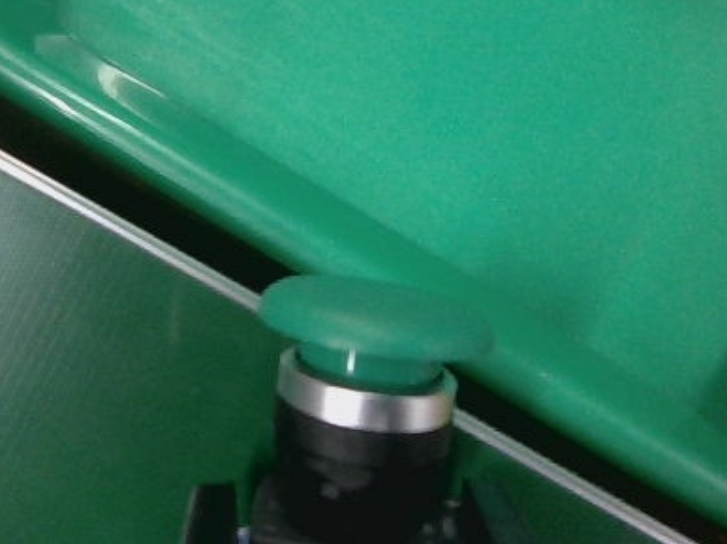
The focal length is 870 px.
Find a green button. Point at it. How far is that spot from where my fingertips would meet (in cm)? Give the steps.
Where the fingertips would meet: at (348, 533), depth ≈ 16.0 cm
Green button: at (378, 336), depth ≈ 13.5 cm
Forward = object depth − fingertip depth = 13.5 − 16.0 = -2.5 cm
Right of the fingertips ≈ 0.3 cm
Down from the fingertips ≈ -3.9 cm
Total distance = √(forward² + right² + down²) = √((-2.5)² + 0.3² + (-3.9)²) = 4.6 cm
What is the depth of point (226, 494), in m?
0.151
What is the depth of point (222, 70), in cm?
22.5
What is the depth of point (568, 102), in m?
0.222
